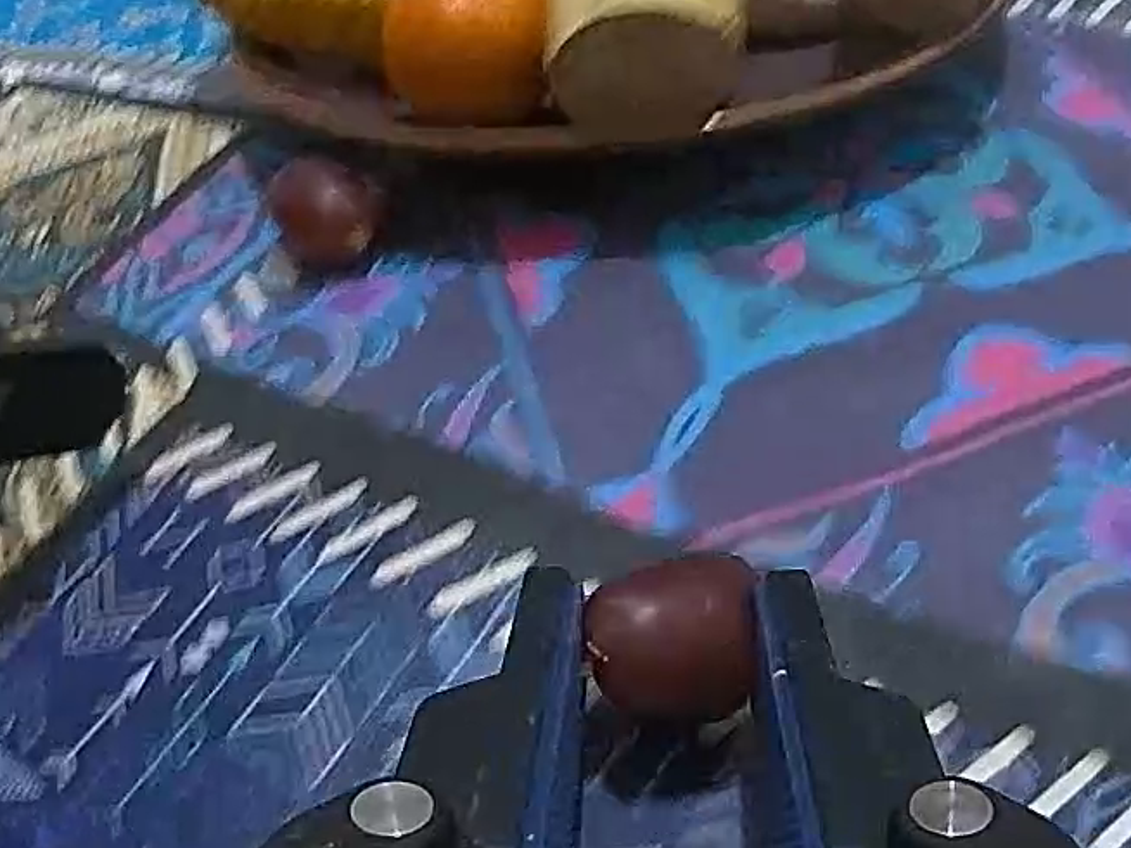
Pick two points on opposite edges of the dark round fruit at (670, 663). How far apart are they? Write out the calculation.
True span ≈ 1.8 cm
Endpoints: (670, 559), (670, 722)
Apparent span = 722 − 559 = 163 px
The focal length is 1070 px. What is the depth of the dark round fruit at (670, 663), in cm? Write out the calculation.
Depth = focal length × true span / apparent span = 1070 × 1.8 / 163 = 11.8 cm
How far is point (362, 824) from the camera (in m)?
0.07
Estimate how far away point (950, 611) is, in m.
0.14
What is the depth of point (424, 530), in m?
0.15
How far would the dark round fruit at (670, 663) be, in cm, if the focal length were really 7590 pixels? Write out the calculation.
Depth = focal length × true span / apparent span = 7590 × 1.8 / 163 = 83.8 cm
